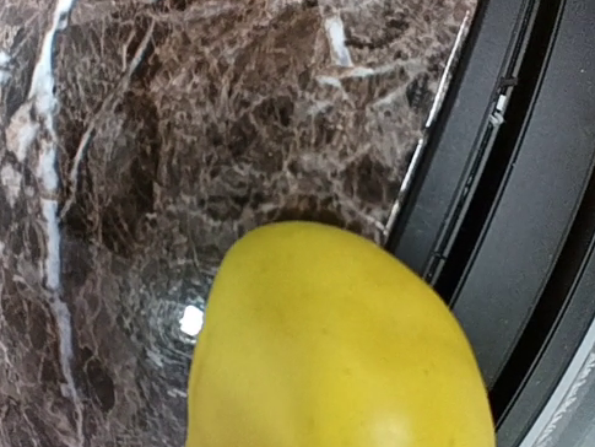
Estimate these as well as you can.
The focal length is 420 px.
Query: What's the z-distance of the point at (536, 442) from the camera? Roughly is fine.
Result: Approx. 9 centimeters
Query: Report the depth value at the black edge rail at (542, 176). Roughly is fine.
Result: Approx. 8 centimeters
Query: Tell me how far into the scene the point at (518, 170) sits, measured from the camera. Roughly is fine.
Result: Approx. 8 centimeters
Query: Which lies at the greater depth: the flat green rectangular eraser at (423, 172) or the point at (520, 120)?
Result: No flat green rectangular eraser visible
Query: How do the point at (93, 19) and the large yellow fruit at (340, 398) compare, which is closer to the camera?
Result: The large yellow fruit at (340, 398)
